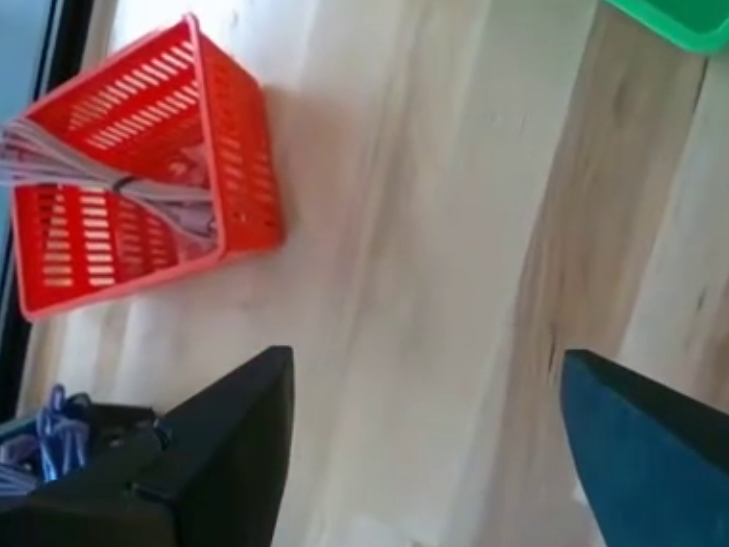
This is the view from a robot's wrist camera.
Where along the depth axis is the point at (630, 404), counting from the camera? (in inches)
3.2 in
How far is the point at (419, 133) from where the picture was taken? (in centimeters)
27.7 cm
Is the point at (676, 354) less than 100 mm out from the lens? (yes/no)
no
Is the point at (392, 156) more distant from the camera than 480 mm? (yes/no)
no
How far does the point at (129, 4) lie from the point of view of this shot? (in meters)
0.382 m
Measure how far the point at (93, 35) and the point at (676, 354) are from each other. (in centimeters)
38.2 cm
